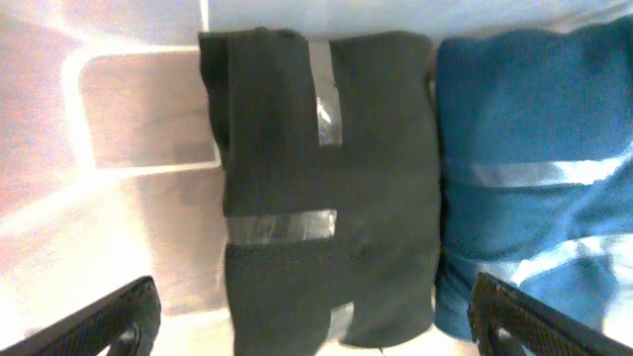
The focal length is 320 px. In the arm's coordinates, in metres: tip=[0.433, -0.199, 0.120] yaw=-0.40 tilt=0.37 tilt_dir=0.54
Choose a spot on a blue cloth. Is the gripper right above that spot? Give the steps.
Blue cloth: pixel (535, 84)
Spot straight below the gripper: (287, 229)
Offset right in the image ≈ 0.127 m
Offset up in the image ≈ 0.071 m
Image right, in the arm's axes = (cos(yaw), sin(yaw)) = (cos(-0.40), sin(-0.40)) = (0.921, -0.389)
Image up, in the arm's axes = (-sin(yaw), cos(yaw)) = (0.389, 0.921)
Move = offset right * image right + offset up * image up = 0.127 * (0.921, -0.389) + 0.071 * (0.389, 0.921) = (0.145, 0.016) m
New position = tip + move = (0.433, -0.199) + (0.145, 0.016) = (0.578, -0.183) m
Length of the move = sqrt(0.145^2 + 0.016^2) = 0.146 m
Lined up (within 0.02 m)? 0.146 >= 0.02, so no
